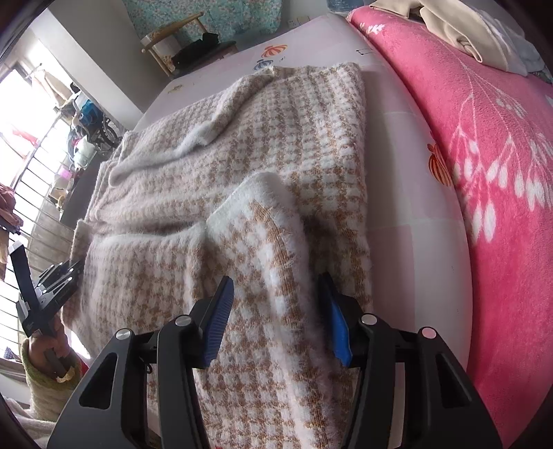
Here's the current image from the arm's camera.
Between the point at <213, 380> and the point at <169, 252>, the more distant from the lens is the point at <169, 252>.
Between the point at <181, 99> and the point at <435, 225>, the one more in the foreground is the point at <435, 225>.
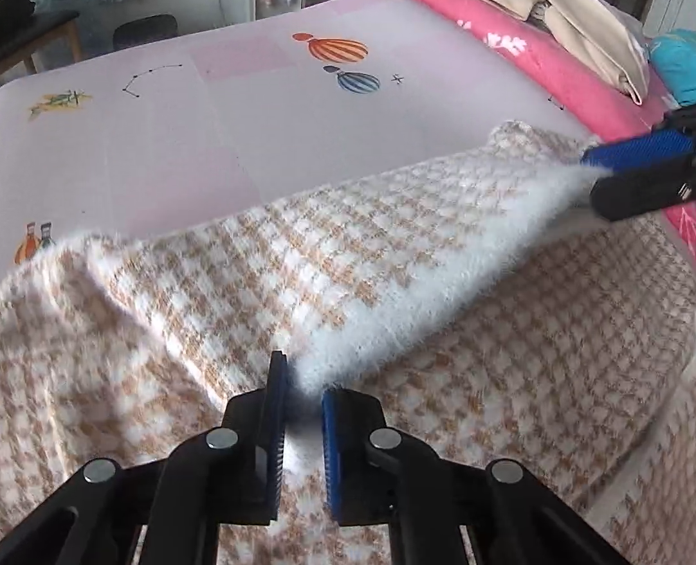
Between the point at <220, 192> and the point at <157, 72>, the more distant from the lens is the point at <157, 72>.
Between the point at <141, 15> and the point at <570, 68>, the one more in the foreground is the point at <570, 68>.
